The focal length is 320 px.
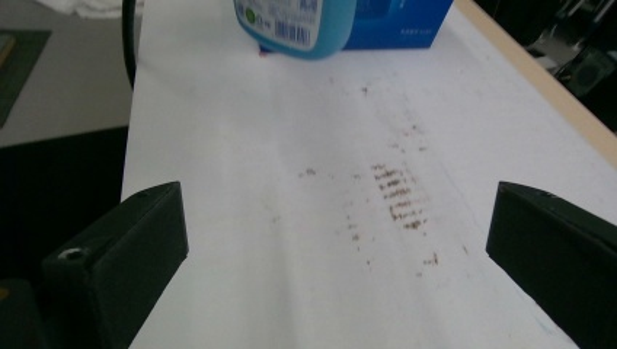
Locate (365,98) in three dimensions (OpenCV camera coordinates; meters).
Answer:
(0.067, -0.089, 0.369)

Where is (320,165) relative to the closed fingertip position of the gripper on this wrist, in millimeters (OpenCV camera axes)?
(3, -15, 190)

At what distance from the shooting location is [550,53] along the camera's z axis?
1.71 metres

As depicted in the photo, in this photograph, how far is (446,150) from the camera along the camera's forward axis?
333 mm

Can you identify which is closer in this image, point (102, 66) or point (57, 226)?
point (57, 226)

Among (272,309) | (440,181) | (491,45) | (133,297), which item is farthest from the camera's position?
(491,45)

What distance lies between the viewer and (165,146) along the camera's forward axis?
295 millimetres

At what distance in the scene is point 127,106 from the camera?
4.062ft

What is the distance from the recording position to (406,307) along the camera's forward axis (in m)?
0.23

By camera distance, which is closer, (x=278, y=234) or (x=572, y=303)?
(x=572, y=303)

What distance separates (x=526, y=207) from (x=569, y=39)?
2280 mm

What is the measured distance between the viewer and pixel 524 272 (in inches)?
3.21

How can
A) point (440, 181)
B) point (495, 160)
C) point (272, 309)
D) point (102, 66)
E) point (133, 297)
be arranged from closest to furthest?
1. point (133, 297)
2. point (272, 309)
3. point (440, 181)
4. point (495, 160)
5. point (102, 66)

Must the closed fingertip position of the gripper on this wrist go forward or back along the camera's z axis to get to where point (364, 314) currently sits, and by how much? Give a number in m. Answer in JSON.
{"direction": "forward", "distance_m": 0.114}

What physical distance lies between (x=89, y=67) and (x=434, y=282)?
1606 mm

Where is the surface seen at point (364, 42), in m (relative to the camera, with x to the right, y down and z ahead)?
(0.074, -0.174, 0.417)

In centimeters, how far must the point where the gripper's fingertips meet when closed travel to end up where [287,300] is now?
14.4

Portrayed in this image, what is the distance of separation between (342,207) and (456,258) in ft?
0.34

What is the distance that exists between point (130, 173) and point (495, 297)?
316 millimetres

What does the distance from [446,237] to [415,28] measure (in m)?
0.29

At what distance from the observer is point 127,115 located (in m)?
1.21

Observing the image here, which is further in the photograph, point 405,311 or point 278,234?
point 278,234

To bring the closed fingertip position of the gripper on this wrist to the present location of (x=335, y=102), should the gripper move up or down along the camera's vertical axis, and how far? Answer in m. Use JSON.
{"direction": "up", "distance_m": 0.088}

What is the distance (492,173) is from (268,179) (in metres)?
0.23

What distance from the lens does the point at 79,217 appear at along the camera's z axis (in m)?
0.36

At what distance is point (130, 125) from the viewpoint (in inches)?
11.98

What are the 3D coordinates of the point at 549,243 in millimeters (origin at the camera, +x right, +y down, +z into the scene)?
(57, 16, 74)
